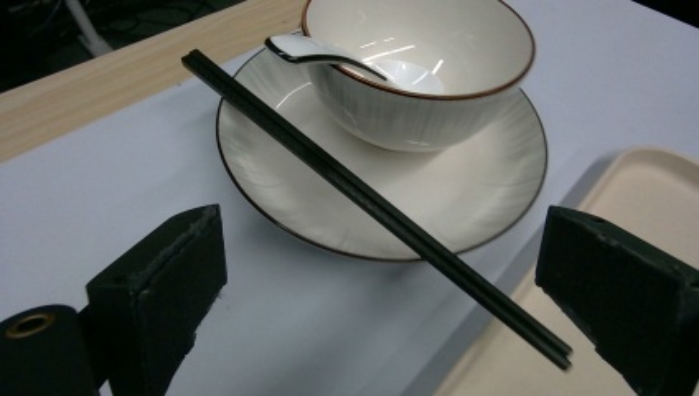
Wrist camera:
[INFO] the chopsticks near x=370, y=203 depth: 0.152 meters
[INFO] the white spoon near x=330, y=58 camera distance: 0.141 meters
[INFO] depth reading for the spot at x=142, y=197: 0.197 meters
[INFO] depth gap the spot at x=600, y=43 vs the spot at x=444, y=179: 0.108 meters
